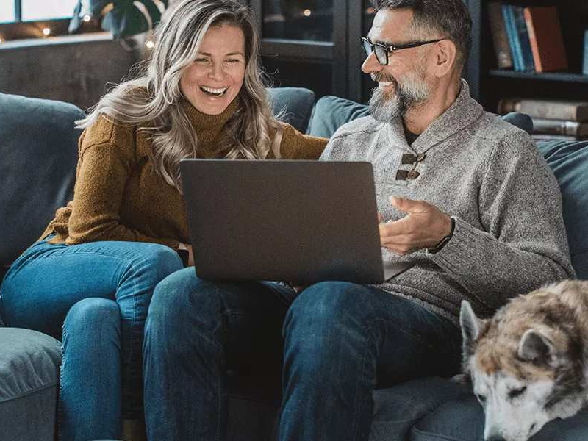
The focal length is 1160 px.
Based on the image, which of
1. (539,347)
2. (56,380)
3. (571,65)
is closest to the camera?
(539,347)

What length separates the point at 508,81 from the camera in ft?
13.8

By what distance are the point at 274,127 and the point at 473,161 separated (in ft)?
2.04

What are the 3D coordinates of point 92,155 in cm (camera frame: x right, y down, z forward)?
(-45, -14, 255)

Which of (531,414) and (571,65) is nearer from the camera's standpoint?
(531,414)

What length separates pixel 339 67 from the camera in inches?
172

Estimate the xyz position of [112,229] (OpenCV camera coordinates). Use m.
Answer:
(-0.40, 0.02, 2.56)

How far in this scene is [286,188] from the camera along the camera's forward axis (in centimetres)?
193

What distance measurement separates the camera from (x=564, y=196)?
8.08ft

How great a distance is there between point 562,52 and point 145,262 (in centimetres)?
223

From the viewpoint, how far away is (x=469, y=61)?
4155mm

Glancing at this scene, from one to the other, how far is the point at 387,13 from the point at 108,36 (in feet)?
7.55

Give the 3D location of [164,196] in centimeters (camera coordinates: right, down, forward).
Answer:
(-29, -5, 259)

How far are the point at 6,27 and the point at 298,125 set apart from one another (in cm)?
161

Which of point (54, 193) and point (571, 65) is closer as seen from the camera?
point (54, 193)

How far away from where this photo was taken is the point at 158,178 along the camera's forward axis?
2.59 meters

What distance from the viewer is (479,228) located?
225cm

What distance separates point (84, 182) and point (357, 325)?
859 mm

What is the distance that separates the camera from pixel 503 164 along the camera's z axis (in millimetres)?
2240

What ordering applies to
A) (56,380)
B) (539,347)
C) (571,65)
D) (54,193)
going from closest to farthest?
(539,347)
(56,380)
(54,193)
(571,65)

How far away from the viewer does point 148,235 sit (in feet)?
8.67

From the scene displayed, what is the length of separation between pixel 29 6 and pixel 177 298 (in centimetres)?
267

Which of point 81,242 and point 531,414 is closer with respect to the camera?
point 531,414
